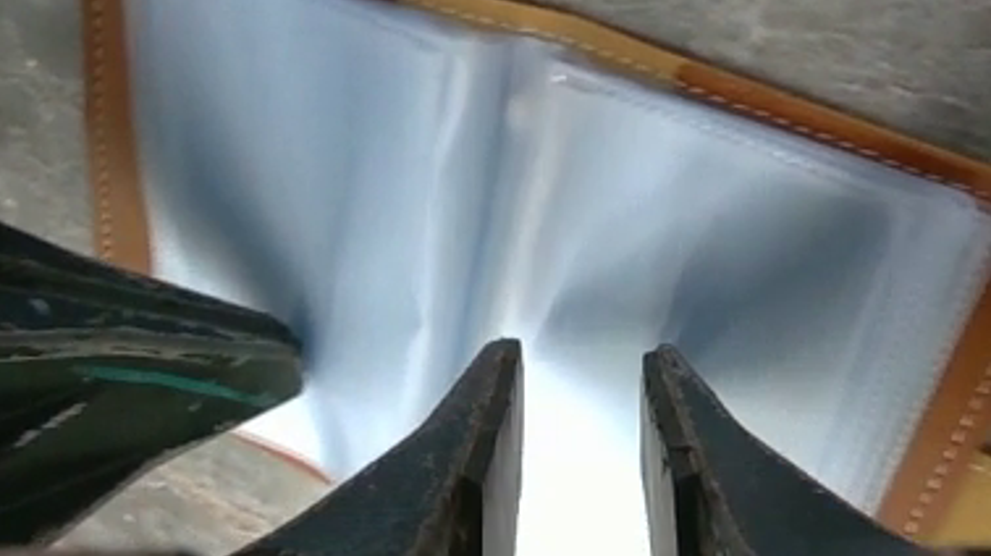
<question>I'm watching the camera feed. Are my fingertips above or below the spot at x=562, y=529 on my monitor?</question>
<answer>Above.</answer>
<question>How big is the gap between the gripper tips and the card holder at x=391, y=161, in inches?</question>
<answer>1.7 inches.</answer>
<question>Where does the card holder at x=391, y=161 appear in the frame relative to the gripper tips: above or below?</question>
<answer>Above.</answer>
